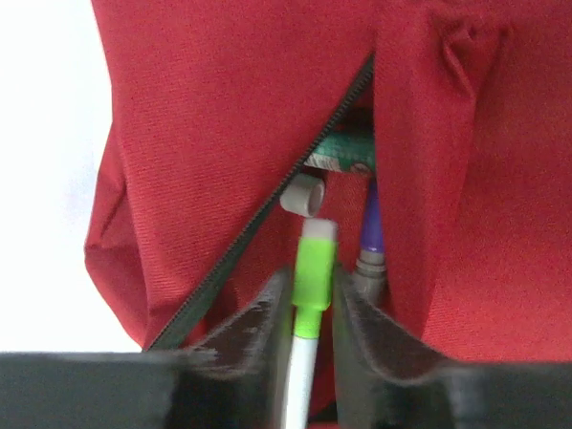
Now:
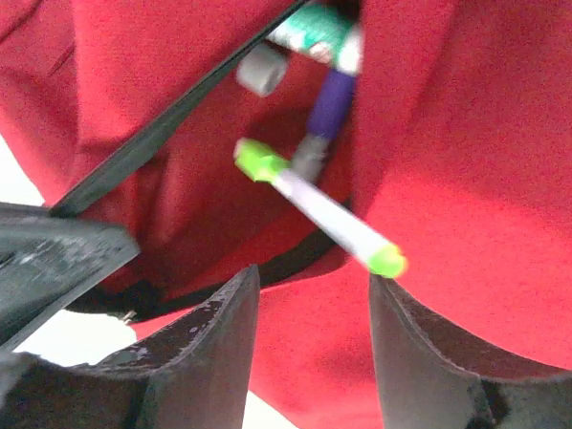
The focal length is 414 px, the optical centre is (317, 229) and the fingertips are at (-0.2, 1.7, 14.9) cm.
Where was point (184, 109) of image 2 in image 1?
[229, 263]
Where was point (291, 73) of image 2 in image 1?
[333, 190]
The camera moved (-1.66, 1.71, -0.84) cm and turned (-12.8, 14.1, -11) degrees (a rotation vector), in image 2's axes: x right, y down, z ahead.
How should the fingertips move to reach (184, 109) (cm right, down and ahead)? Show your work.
In image 1: (229, 263)
Lens distortion: small
Corrected for the turn = (229, 263) rotated by (12.8, -14.1, 11) degrees = (116, 139)
Disparity in x = 116 - 184 = -68 px
Pixels from centre = 116 - 317 = -201 px
Depth = (focal length · move right - pixels from centre · move ahead) / disparity = (414 · (-1.66) - (-201) · (-0.84)) / (-68) = (-687.24 - 168.84) / (-68) = -856.08 / (-68) = 12.6 cm
Right of the camera = (x - centre x) · depth / focal length = (184 - 317) · 12.6 / 414 = -4.0 cm
Down from the camera = (y - centre y) · depth / focal length = (109 - 229) · 12.6 / 414 = -3.7 cm
Offset = (right, down, depth) - fingertips = (-4.0, -3.7, 12.6) - (-0.2, 1.7, 14.9) = (-3.8, -5.4, -2.3) cm
If I closed now, would that point be between the fingertips? no
